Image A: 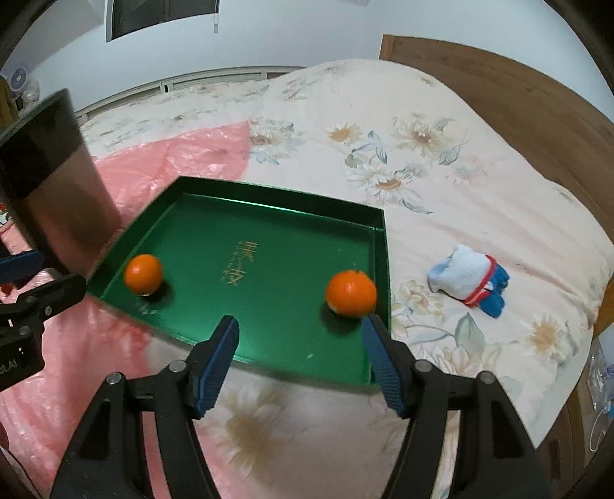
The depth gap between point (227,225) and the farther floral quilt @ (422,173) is 112 millimetres.
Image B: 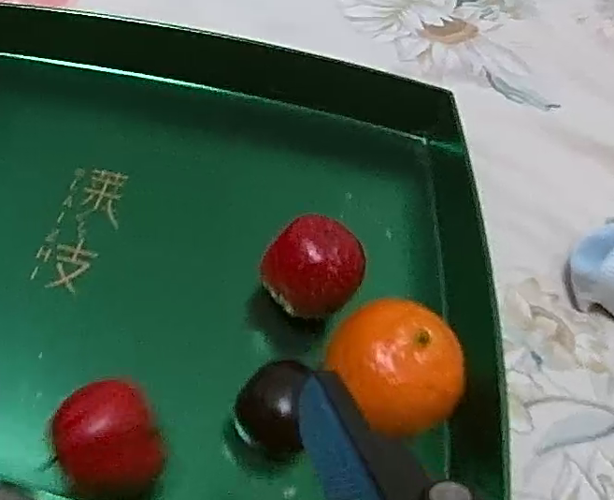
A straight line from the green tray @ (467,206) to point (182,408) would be 138 millimetres long.
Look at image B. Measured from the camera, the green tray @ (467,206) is 233 millimetres away.
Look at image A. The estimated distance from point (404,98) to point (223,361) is 700 millimetres.
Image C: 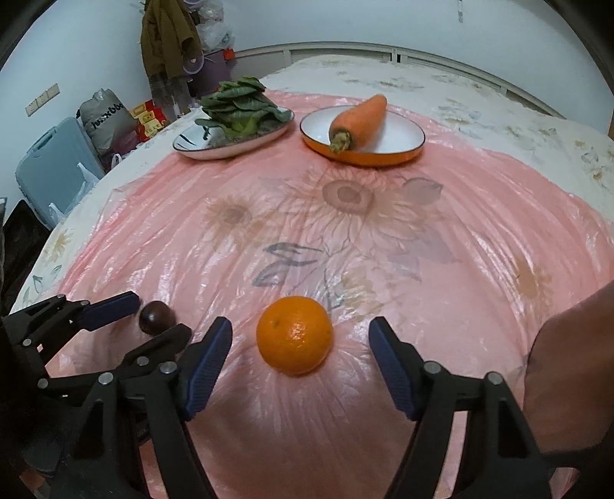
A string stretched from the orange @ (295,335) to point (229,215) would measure 128 millimetres.
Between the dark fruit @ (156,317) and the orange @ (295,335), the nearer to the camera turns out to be the orange.
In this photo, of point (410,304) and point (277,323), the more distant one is point (410,304).
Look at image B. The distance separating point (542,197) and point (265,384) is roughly 195 millimetres.
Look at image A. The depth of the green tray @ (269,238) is 276 millimetres.
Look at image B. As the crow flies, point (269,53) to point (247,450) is 180 millimetres.
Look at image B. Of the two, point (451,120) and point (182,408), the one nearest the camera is point (182,408).
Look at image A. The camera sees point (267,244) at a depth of 269 millimetres.
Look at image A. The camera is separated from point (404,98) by 492 millimetres.
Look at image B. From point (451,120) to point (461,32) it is 133 millimetres.
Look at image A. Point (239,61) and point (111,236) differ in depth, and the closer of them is point (111,236).
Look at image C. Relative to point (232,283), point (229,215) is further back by 36 millimetres.
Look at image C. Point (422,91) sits 457 millimetres from the camera.
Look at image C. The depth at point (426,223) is 182 millimetres.
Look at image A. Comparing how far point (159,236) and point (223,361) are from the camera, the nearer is point (223,361).
